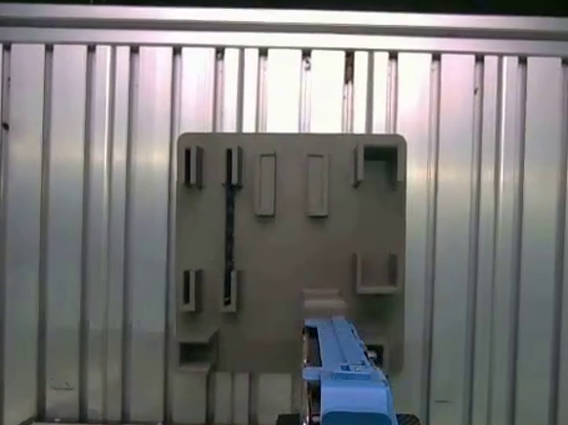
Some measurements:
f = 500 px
**Question:** What distance separates the spot at x=417, y=64 from the holder plate at pixel x=276, y=241?
1. 0.415 m
2. 0.825 m
3. 0.209 m
**Answer:** 3

**Question:** Estimate depth: the holder plate at pixel x=276, y=241.
1. 0.822 m
2. 0.134 m
3. 0.245 m
4. 0.449 m
**Answer:** 4

**Question:** What's the distance to the spot at x=146, y=405 from the camera position?
1. 0.457 m
2. 0.811 m
**Answer:** 1

